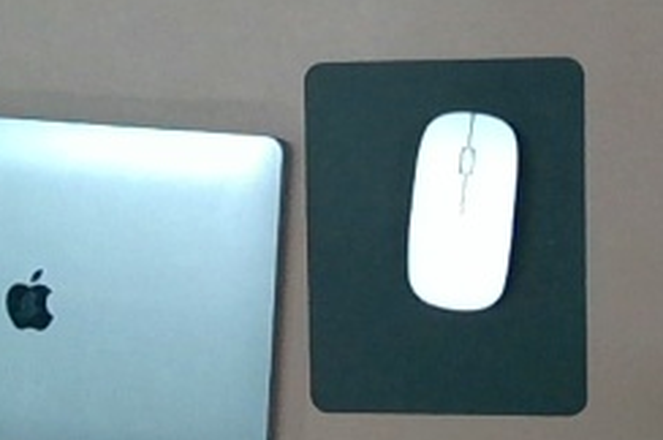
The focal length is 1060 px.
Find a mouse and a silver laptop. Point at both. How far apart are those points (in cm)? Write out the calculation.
Mouse: at (468, 156), depth ≈ 60.0 cm
Silver laptop: at (28, 291), depth ≈ 63.4 cm
Difference across the image ≈ 27.8 cm
Depth difference = 63.4 − 60.0 = 3.4 cm
Straight-line distance = √(difference across the image² + depth difference²) = √(27.8² + 3.4²) = 28.0 cm
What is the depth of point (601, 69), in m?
0.608
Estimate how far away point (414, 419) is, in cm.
62.5
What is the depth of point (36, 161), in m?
0.630
